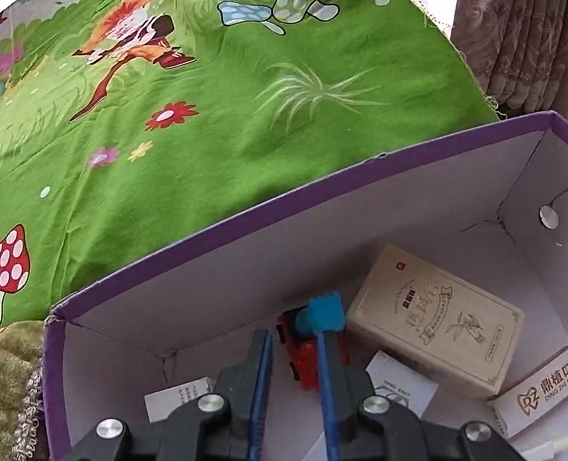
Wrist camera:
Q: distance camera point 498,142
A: 0.147 meters
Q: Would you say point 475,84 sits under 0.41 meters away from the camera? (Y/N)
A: Y
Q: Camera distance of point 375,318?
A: 0.167 meters
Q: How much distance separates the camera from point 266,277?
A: 0.174 meters
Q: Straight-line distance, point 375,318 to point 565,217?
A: 0.148 meters
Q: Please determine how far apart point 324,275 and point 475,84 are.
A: 0.152 meters
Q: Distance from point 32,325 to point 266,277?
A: 0.133 meters
